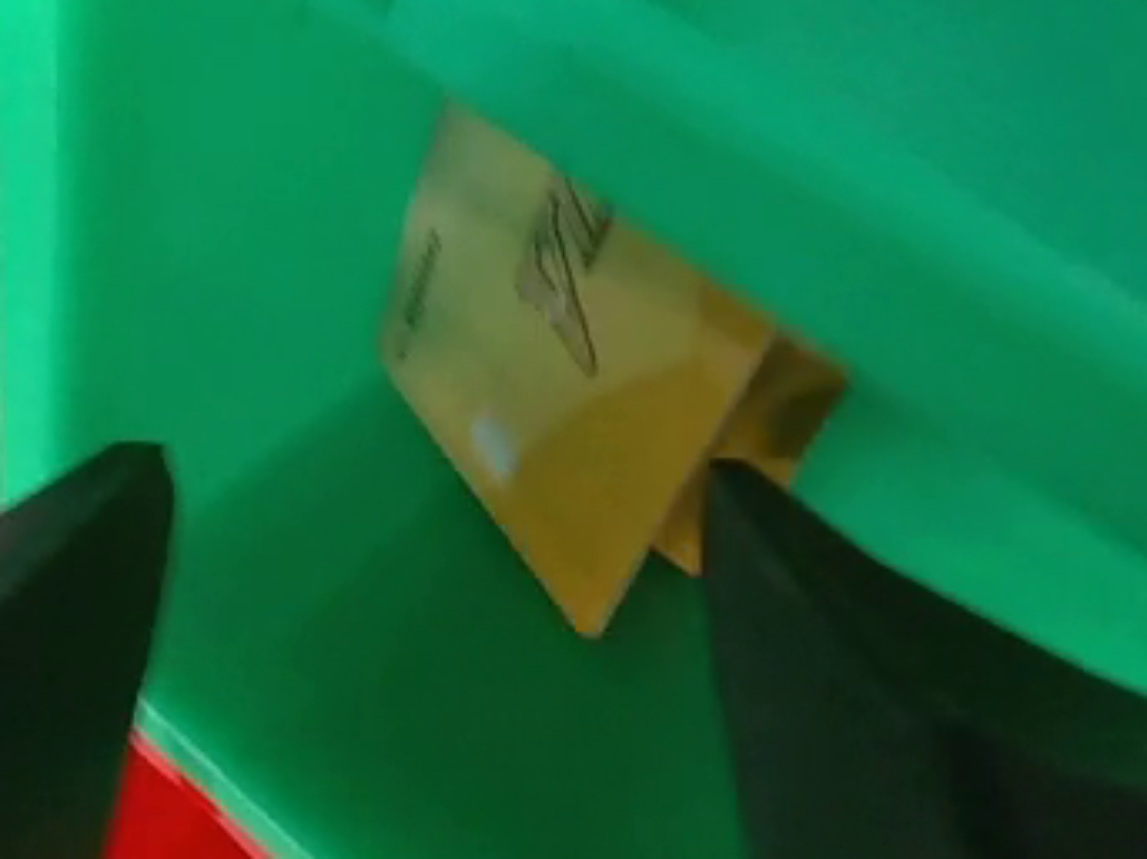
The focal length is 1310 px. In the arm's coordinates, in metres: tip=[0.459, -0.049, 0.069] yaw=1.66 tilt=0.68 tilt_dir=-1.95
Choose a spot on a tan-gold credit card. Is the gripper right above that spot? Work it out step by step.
Tan-gold credit card: at (576, 369)
Going straight down, the gripper lands at: (555, 375)
Error right in the image ≈ 0.003 m
Error up in the image ≈ 0.002 m
Image right, in the arm's axes = (cos(yaw), sin(yaw)) = (cos(1.66), sin(1.66)) = (-0.089, 0.996)
Image up, in the arm's axes = (-sin(yaw), cos(yaw)) = (-0.996, -0.089)
Move = error right × image right + error up × image up = 0.003 × (-0.089, 0.996) + 0.002 × (-0.996, -0.089) = (-0.002, 0.003) m
New position = tip + move = (0.459, -0.049) + (-0.002, 0.003) = (0.457, -0.046) m
Length of the move = √((-0.002)² + 0.003²) = 0.004 m
Lined up (within 0.02 m)? 0.004 < 0.02, so yes
